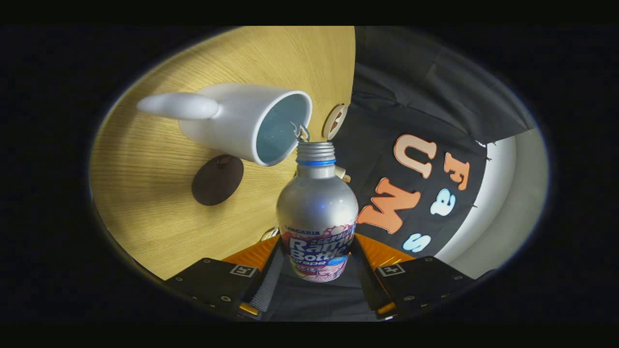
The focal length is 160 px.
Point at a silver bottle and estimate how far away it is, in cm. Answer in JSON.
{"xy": [316, 202], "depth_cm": 10.0}
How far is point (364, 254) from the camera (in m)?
0.096
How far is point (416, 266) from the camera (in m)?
0.062
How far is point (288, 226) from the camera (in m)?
0.106
